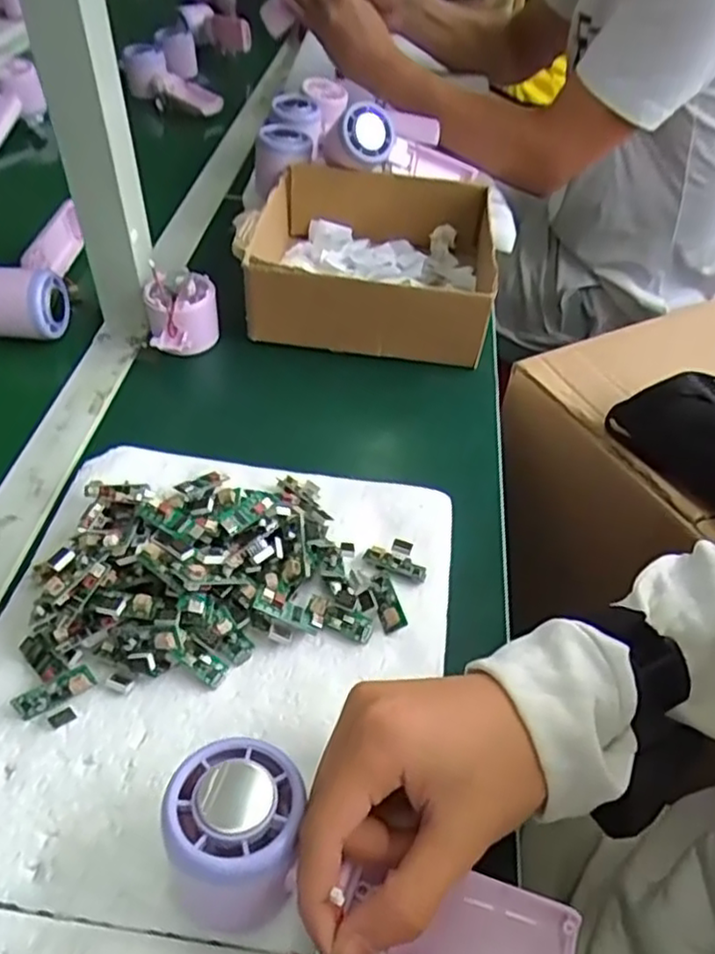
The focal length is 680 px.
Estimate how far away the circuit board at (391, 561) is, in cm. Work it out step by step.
Edge pixels: (364, 553), (426, 575)
Actual size: about 4.1 cm
Size in the image = sqrt((426 - 364)^2 + (575 - 553)^2) = 66 px
Depth = focal length * actual size / size in the image = 680 * 4.1 / 66 = 42.2 cm
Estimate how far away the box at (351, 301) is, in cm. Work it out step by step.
Edge pixels: (240, 265), (496, 265)
Actual size: about 23.6 cm
Size in the image = 496 - 240 = 256 px
Depth = focal length * actual size / size in the image = 680 * 23.6 / 256 = 62.7 cm
